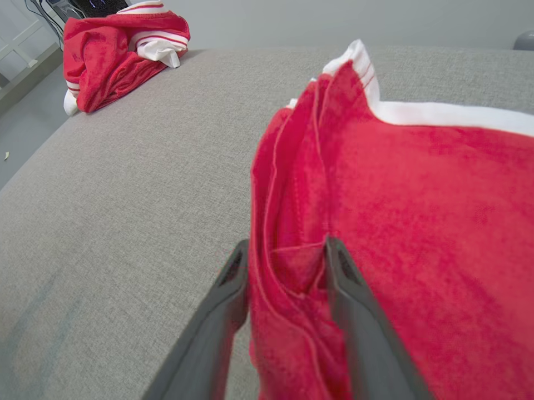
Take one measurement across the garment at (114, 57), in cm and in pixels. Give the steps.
True span ≈ 17.2 cm
Endpoints: (63, 69), (188, 40)
Span in pixels = √((188 - 63)² + (69 - 40)²) = 128 px
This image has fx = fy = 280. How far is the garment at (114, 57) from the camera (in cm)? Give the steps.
Depth = focal length × true span / span in pixels = 280 × 17.2 / 128 = 37.6 cm
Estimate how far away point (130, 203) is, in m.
0.23
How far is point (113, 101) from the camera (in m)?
0.37
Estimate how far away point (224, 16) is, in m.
0.62
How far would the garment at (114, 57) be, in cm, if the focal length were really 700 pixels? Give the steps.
Depth = focal length × true span / span in pixels = 700 × 17.2 / 128 = 94.1 cm
